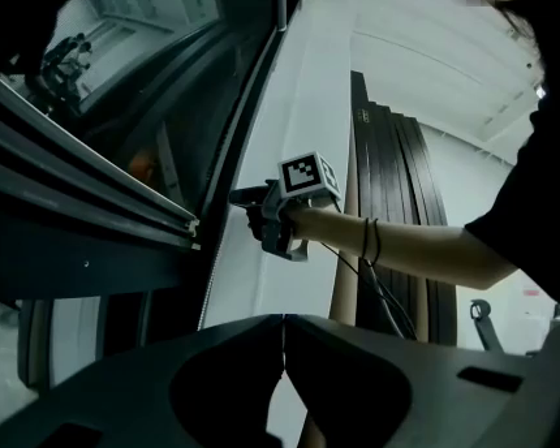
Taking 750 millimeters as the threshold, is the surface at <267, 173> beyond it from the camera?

no

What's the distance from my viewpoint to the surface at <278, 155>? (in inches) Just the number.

18.0

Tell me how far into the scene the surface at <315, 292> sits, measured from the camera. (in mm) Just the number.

407

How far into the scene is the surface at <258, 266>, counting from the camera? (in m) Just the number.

0.407

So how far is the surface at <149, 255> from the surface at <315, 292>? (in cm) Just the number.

32.3

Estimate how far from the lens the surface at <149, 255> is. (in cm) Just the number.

24.8

